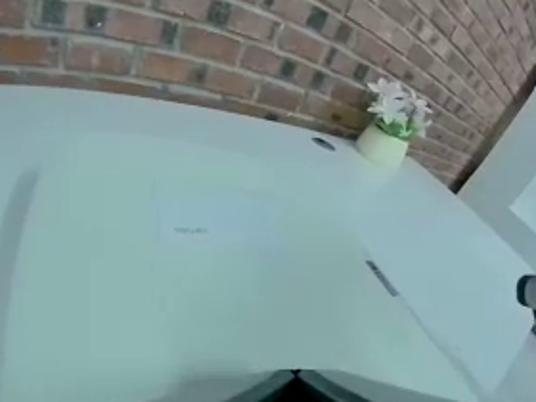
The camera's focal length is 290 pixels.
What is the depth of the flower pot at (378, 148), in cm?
72.5
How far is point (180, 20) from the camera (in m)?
0.396
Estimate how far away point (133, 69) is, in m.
0.412
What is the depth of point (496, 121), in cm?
117.4
